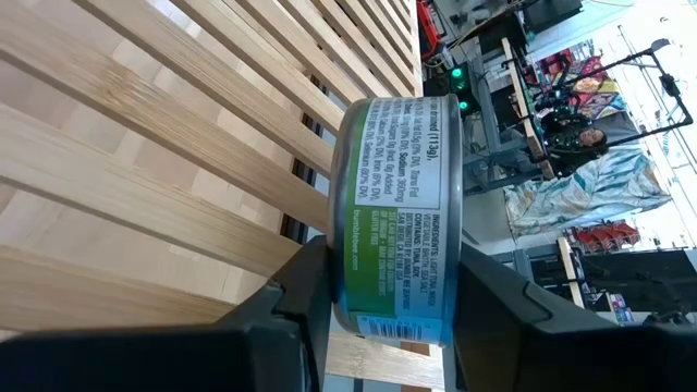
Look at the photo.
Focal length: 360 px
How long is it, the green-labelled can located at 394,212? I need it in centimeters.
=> ~7.0 centimeters
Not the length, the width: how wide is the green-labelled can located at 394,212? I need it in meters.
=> ~0.033 meters
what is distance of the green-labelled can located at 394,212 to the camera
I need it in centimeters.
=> ~9.0 centimeters
